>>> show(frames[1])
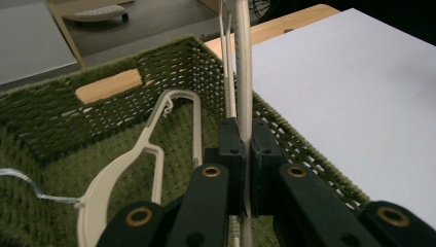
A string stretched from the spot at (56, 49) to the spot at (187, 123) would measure 121 centimetres.
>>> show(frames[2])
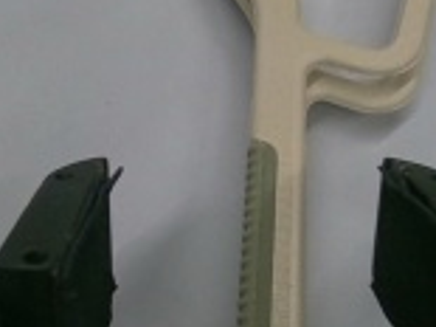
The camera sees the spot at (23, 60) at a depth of 14 centimetres.
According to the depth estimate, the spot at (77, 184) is 9 centimetres from the camera.
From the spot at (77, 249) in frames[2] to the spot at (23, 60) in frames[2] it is 8 centimetres.
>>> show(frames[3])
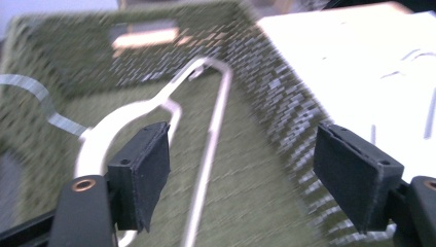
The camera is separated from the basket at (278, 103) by 26 centimetres.
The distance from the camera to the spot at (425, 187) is 6 centimetres.
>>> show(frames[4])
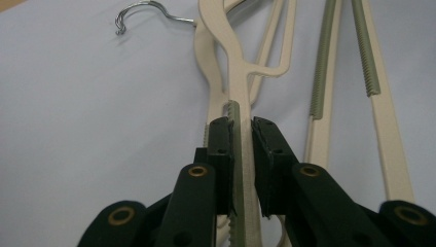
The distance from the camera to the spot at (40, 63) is 20 centimetres.
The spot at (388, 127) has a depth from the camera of 9 centimetres.
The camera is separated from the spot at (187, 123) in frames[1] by 37 centimetres.
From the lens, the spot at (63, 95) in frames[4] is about 19 centimetres away.
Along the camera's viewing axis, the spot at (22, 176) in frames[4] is 16 centimetres out.
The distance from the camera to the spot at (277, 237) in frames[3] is 24 centimetres.
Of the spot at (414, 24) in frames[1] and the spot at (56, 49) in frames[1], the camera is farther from the spot at (56, 49) in frames[1].
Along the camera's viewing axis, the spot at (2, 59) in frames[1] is 105 centimetres out.
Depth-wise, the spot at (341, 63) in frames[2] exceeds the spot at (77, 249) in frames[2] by 7 centimetres.
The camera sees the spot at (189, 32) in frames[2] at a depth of 15 centimetres.
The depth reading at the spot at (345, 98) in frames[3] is 38 centimetres.
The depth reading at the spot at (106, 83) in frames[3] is 33 centimetres.
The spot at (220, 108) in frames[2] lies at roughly 14 centimetres from the camera.
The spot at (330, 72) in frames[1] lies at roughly 48 centimetres from the camera.
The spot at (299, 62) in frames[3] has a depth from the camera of 42 centimetres.
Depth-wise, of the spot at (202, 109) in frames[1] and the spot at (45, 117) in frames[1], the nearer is the spot at (45, 117) in frames[1].
